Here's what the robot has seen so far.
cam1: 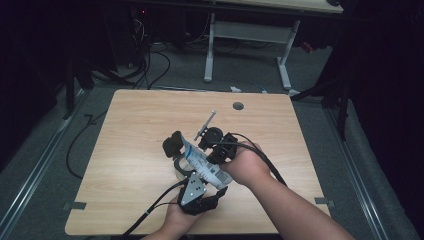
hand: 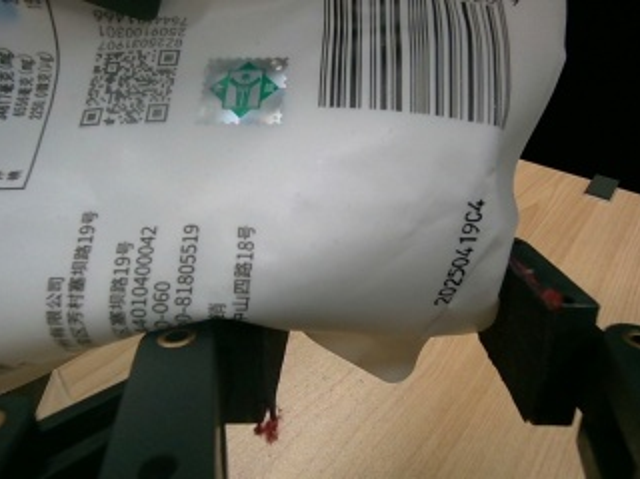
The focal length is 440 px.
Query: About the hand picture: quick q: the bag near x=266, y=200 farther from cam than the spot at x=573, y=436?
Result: no
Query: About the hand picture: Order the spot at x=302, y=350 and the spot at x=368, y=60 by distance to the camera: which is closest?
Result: the spot at x=368, y=60
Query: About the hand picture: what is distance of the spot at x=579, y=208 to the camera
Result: 32.9 cm
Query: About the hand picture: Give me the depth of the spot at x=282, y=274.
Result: 5.9 cm
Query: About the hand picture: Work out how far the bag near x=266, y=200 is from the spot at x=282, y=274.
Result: 1.0 cm
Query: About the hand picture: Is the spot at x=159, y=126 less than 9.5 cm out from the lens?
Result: yes
